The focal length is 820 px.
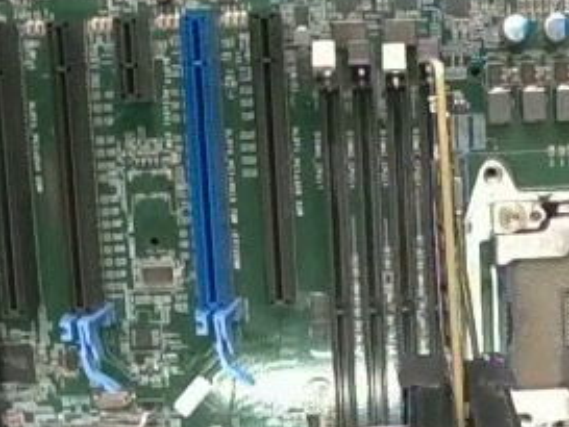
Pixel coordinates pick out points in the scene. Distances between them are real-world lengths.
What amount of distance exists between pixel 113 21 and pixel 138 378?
0.115m

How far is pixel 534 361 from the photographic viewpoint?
260 millimetres

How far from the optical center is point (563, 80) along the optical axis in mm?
245

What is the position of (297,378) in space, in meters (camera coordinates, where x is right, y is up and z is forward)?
(0.005, -0.053, 0.274)

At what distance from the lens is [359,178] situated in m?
0.258

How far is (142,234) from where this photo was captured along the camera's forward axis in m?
0.274

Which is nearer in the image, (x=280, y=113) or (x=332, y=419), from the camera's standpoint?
(x=280, y=113)

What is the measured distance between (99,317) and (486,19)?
0.498 ft

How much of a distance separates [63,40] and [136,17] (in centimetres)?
2.2

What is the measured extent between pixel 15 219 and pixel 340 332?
0.106 meters

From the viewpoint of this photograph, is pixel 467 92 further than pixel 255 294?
No

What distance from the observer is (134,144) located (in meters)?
0.269

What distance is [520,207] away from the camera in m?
0.251

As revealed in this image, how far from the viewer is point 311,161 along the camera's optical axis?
26.1cm

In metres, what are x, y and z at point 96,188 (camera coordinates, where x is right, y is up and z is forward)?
(-0.058, 0.009, 0.273)

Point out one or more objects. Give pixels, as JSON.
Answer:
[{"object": "ram", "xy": [451, 242]}]

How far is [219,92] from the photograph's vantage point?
10.23 inches
